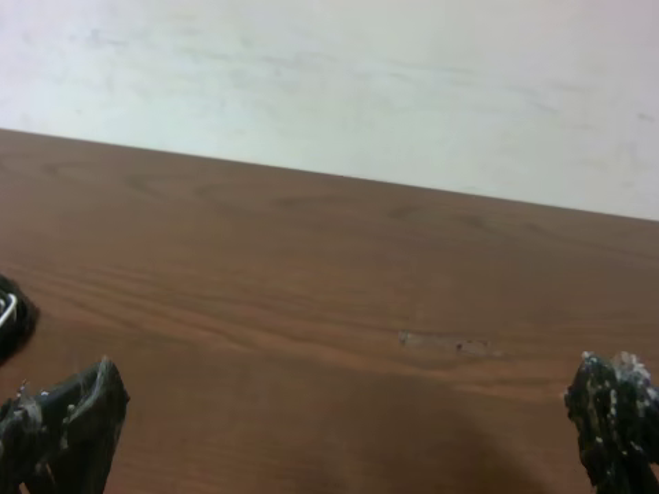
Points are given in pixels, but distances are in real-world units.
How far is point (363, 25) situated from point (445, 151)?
18.7 cm

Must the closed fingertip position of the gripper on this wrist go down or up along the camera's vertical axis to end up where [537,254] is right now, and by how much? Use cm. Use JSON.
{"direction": "up", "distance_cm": 2.6}

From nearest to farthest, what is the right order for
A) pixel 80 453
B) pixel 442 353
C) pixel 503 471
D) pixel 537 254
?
1. pixel 80 453
2. pixel 503 471
3. pixel 442 353
4. pixel 537 254

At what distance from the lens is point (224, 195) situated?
543mm

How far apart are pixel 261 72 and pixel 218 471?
47.3 centimetres

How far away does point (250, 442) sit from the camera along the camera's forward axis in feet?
0.885

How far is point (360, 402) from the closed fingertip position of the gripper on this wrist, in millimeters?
217

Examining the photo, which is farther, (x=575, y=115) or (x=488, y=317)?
(x=575, y=115)

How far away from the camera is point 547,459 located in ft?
0.895

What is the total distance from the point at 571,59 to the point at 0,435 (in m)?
0.600

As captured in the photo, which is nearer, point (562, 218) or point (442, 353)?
point (442, 353)

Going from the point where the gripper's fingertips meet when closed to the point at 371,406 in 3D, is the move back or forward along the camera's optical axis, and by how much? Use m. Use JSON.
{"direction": "forward", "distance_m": 0.203}

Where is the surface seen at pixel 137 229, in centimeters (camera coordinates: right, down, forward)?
(-19.8, -1.8, 46.4)

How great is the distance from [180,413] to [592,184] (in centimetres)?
55.8

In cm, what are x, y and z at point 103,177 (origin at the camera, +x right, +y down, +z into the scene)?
(-28.2, -8.7, 56.1)

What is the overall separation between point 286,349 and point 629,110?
1.628ft

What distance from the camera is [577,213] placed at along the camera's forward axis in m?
0.578

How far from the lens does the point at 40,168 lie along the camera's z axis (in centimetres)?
57.0

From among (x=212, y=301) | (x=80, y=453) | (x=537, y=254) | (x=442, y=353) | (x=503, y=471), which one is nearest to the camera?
(x=80, y=453)

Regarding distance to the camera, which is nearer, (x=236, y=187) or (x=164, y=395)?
(x=164, y=395)

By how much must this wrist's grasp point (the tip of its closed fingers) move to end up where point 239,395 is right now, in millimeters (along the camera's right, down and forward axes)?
(-62, 65, 203)

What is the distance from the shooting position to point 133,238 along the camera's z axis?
450mm

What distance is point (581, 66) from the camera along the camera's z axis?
50.7 centimetres

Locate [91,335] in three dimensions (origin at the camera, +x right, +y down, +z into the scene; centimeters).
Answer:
(-17.7, 6.6, 33.4)

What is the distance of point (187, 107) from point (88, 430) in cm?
59.3

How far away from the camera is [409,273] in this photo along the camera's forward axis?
43.2cm

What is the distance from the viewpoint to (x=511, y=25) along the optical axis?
0.498 m
